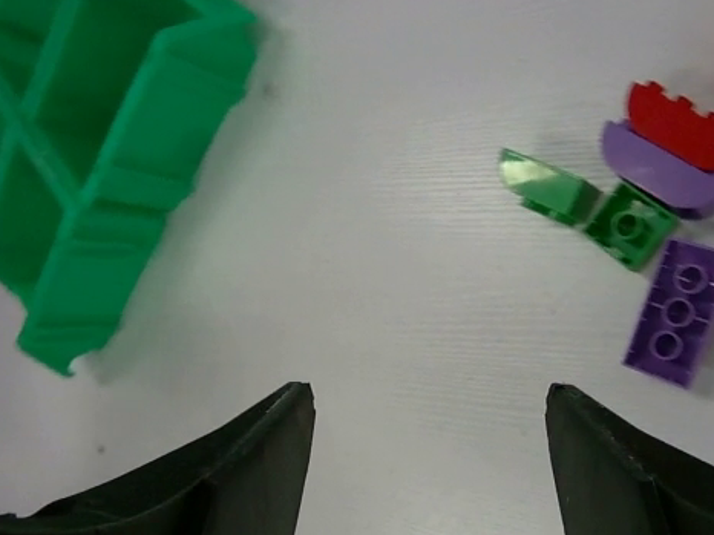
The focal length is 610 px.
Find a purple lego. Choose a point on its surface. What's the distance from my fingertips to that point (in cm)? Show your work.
Where the fingertips would meet: at (427, 396), depth ≈ 14.9 cm
Purple lego: at (688, 284), depth ≈ 27.4 cm
Ahead = object depth - fingertip depth = 27.4 - 14.9 = 12.5 cm
Right of the fingertips ≈ 11.9 cm
Down from the fingertips ≈ -3.3 cm
Distance = √(ahead² + right² + down²) = √(12.5² + 11.9² + (-3.3)²) = 17.6 cm
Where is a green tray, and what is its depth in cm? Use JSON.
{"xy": [106, 68], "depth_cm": 48.0}
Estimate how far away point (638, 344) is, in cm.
28.1
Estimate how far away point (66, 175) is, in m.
0.44
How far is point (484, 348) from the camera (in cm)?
34.6
